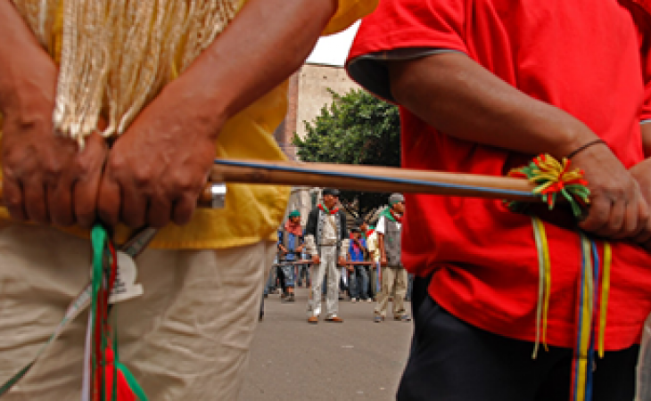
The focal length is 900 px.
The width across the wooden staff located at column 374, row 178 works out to 0.03 m.
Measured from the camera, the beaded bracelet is 1.30 m away.
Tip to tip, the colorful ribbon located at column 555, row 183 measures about 0.11 m.
